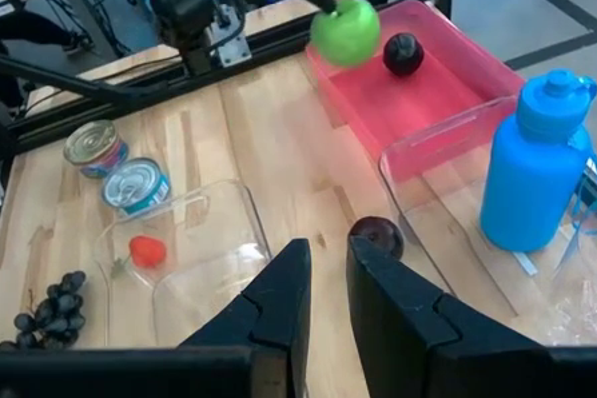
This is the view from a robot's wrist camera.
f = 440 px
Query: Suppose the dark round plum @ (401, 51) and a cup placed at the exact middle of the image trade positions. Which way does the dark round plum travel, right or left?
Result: left
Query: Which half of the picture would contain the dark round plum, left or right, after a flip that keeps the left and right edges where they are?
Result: right
